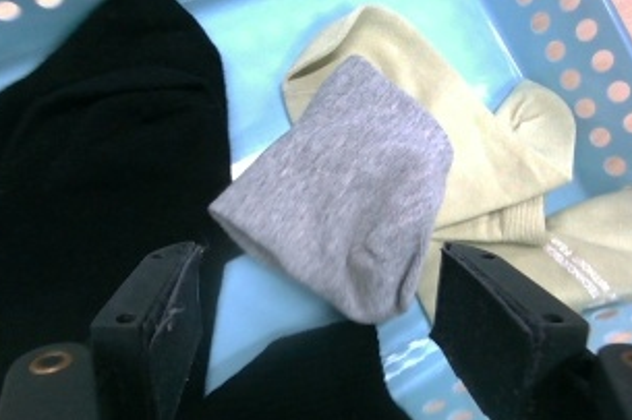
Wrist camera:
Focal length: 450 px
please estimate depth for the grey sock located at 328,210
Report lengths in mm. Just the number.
162
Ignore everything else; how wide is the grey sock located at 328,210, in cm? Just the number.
7.7
